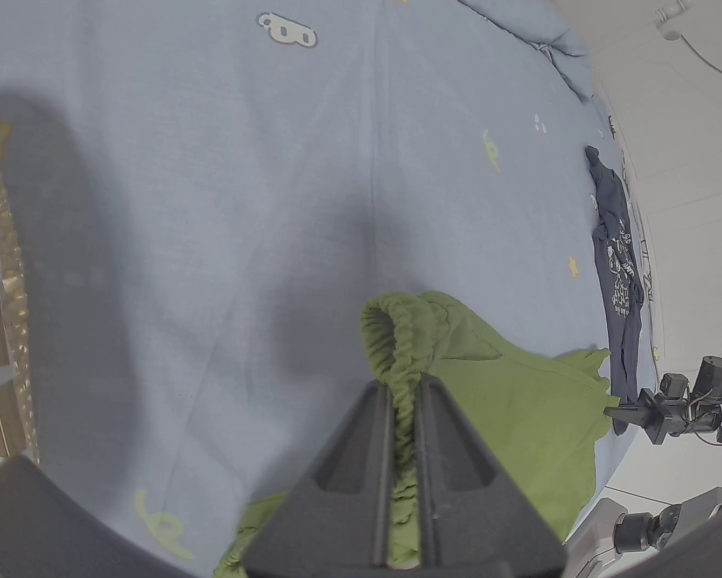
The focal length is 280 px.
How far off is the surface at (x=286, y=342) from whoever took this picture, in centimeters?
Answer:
16.0 cm
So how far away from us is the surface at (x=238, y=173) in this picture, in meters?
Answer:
0.151 m
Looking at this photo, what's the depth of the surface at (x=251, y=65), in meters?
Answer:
0.153 m
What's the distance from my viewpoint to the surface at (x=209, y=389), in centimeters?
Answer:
14.0 cm
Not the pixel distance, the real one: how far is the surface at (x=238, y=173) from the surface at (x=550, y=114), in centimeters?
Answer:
55.0 cm
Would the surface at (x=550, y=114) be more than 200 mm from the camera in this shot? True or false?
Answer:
True
